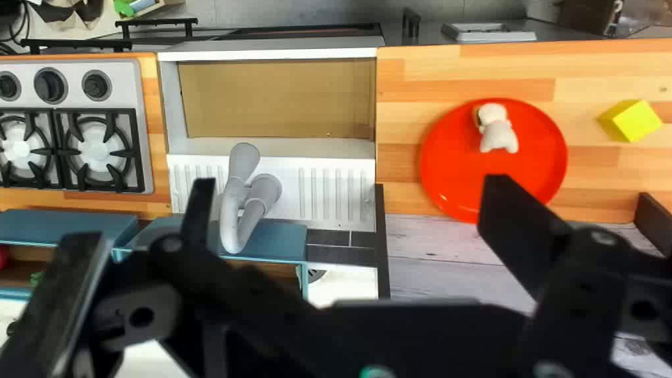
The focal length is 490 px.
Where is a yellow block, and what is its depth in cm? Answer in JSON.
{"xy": [630, 120], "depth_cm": 59.9}
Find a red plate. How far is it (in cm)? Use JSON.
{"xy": [453, 165], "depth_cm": 67.1}
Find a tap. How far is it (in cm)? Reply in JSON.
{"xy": [230, 218], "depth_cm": 51.9}
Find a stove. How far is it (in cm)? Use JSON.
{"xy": [122, 80], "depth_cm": 74.7}
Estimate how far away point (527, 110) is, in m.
0.63
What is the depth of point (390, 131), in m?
0.69
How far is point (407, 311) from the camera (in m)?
0.10
